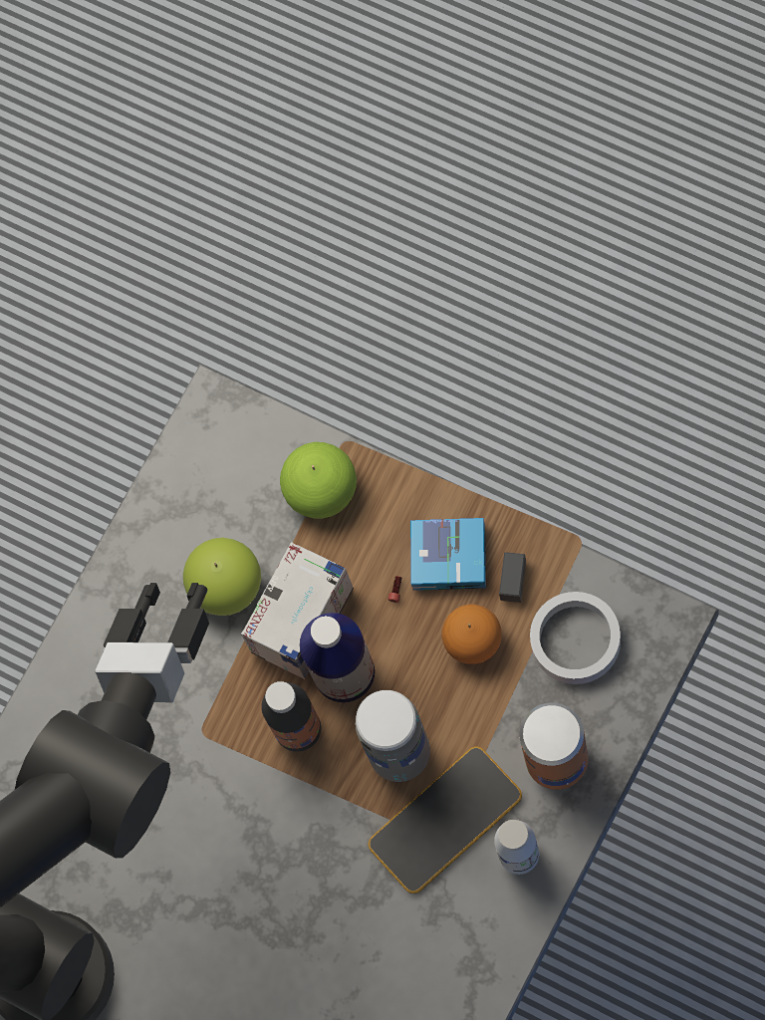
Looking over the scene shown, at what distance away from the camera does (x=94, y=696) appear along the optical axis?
10.913 feet

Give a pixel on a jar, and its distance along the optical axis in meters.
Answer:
(392, 735), 3.123 meters

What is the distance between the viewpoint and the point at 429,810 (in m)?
3.24

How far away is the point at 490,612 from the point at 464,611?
0.096 ft

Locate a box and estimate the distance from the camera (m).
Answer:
[295,607], 3.249 m

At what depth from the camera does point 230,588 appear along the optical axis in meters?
3.27

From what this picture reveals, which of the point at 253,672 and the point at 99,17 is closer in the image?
the point at 253,672

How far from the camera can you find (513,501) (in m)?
4.26

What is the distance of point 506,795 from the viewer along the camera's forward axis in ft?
10.63

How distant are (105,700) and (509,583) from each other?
23.59 inches

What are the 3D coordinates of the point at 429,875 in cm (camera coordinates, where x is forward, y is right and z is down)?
(322.1, 5.0, 38.3)

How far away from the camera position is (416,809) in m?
3.24

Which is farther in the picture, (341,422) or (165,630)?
(341,422)

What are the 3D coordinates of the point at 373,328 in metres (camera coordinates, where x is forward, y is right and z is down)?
(4.359, -0.013, -0.258)

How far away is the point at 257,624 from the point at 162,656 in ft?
1.17

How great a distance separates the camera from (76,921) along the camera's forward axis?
3.22m

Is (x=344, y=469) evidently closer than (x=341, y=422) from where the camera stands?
Yes

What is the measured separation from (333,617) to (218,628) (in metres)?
0.20

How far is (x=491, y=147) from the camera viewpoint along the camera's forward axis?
4425mm
